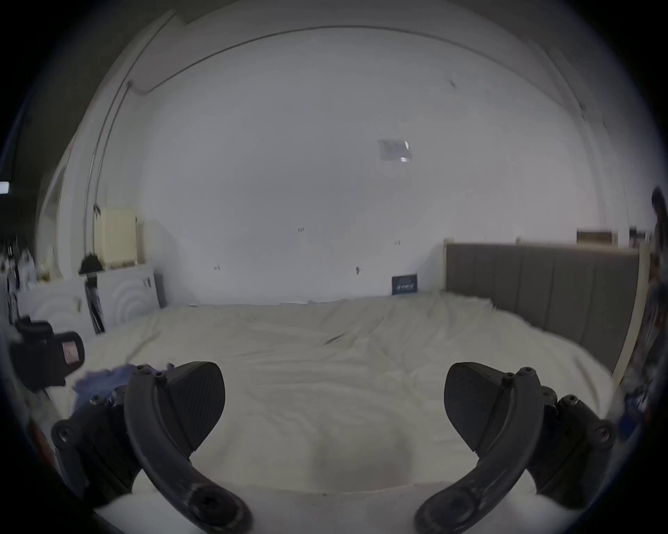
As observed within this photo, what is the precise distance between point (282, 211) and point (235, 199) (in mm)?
369

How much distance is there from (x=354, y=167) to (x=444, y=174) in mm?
654

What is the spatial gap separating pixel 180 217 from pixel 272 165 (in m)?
0.847

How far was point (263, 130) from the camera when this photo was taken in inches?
44.91

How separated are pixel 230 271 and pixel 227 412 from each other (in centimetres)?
109.7

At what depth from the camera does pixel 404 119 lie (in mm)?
1114

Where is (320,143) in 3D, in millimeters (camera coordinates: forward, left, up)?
(1156, 87, 827)

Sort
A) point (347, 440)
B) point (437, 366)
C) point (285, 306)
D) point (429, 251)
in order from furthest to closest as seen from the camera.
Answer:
point (429, 251) > point (285, 306) > point (437, 366) > point (347, 440)

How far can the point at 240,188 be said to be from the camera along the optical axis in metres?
1.196

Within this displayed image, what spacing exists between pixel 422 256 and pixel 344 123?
1.061 m

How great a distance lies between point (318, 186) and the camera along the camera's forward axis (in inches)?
47.02

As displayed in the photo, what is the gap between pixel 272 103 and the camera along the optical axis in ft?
3.627

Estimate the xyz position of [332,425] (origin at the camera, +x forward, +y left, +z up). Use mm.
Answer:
(308, 2, -311)

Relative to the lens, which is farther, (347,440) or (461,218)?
(461,218)

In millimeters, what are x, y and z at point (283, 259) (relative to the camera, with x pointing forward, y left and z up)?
(1243, 327, 51)

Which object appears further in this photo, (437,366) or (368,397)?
(437,366)

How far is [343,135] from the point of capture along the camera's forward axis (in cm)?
114.6

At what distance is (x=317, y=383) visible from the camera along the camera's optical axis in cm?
43.6

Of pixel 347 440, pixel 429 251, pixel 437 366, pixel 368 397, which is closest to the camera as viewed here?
pixel 347 440

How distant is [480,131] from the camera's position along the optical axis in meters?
1.087

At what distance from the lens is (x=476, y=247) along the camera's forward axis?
0.799m

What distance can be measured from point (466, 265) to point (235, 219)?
1.450 metres

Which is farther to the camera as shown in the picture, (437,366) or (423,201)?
(423,201)
